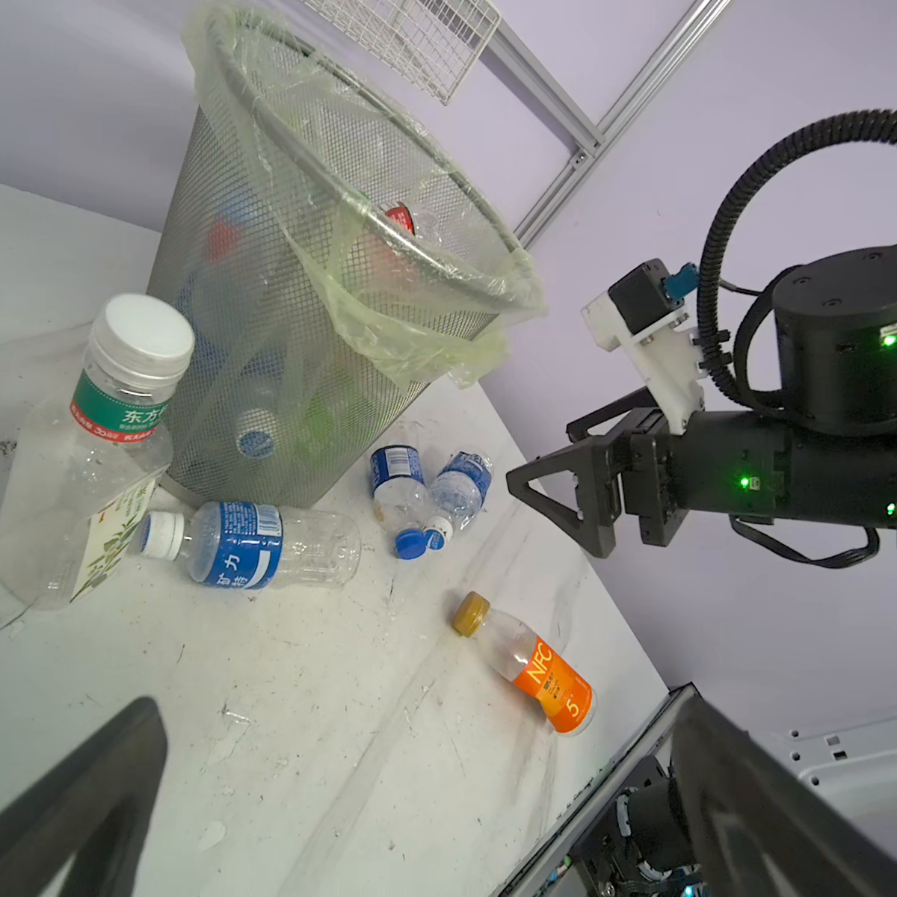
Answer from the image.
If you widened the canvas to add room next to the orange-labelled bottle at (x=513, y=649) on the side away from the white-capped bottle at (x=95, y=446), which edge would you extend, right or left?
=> Right.
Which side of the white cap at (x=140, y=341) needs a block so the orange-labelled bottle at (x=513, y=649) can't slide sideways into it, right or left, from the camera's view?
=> Right.
